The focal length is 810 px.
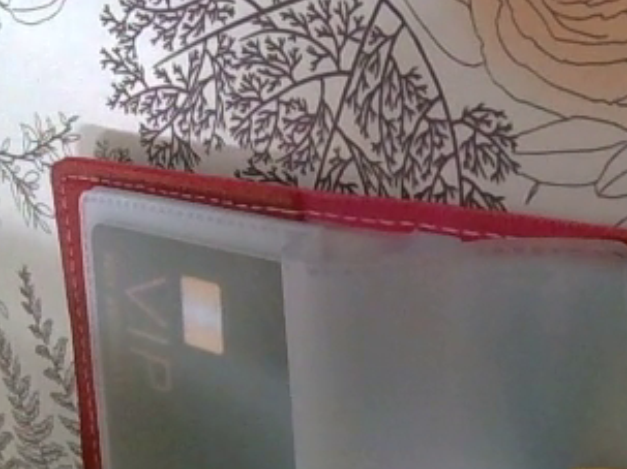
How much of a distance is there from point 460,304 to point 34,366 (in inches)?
4.88

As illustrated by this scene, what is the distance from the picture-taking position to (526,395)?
0.09 metres

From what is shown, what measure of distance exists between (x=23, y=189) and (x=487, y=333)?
0.12 meters

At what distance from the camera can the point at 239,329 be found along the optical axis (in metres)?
0.12

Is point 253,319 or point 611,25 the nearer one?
point 611,25

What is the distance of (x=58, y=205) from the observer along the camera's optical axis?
0.520 feet

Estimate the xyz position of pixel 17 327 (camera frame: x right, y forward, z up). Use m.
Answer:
(-0.064, 0.183, -0.020)

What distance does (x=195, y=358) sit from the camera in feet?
0.41

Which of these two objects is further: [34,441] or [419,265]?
[34,441]

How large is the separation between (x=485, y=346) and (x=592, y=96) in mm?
30

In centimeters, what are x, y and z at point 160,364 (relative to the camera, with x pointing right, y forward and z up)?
(-2.4, 13.1, -2.1)

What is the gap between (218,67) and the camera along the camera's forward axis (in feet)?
0.41

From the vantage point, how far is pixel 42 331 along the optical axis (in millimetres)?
176

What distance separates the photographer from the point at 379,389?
0.296 ft

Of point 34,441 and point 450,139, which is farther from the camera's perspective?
point 34,441

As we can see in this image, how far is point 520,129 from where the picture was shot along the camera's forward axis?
9.2 cm

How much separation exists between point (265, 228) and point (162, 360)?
0.109 feet

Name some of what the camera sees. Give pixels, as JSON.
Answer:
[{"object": "loose clear sleeve", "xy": [443, 410]}]
